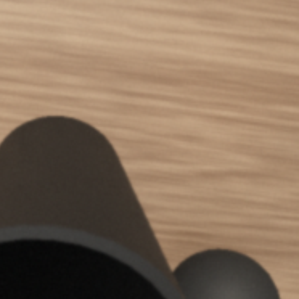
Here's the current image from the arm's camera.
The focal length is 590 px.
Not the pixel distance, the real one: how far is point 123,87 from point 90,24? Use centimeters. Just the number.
2.4
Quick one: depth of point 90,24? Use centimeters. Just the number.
19.9
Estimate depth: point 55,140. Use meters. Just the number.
0.175
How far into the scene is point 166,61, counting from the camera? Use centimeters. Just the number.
20.7
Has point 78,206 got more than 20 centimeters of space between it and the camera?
no
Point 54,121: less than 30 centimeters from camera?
yes
